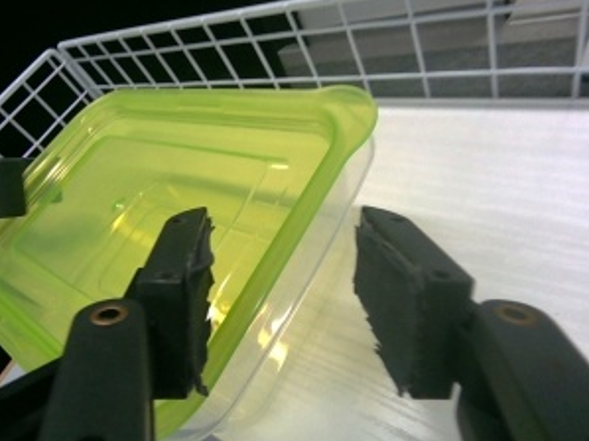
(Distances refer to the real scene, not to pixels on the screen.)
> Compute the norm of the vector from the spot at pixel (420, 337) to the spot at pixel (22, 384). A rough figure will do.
Approx. 0.06 metres
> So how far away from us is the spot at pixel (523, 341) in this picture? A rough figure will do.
Approx. 0.07 metres
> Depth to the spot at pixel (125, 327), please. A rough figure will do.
Approx. 0.06 metres
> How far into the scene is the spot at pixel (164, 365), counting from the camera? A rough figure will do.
Approx. 0.07 metres
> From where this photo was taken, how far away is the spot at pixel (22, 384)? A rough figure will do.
Approx. 0.06 metres
